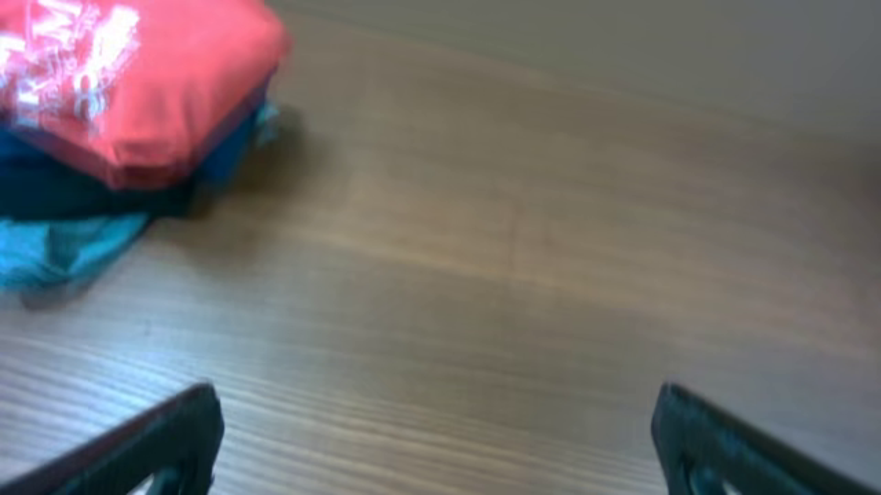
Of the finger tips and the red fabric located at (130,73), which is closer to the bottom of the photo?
the finger tips
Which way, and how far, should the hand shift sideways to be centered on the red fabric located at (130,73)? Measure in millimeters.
left: 206mm
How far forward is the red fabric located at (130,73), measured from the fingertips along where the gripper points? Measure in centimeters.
24.2cm
